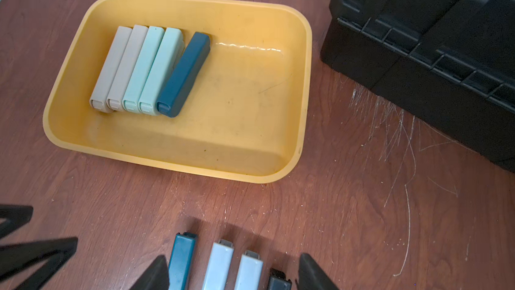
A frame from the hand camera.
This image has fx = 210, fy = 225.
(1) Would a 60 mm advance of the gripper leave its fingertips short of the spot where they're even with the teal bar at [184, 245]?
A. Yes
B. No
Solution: A
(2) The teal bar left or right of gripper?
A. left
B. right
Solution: A
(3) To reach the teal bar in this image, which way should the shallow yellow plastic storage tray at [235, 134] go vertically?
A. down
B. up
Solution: A
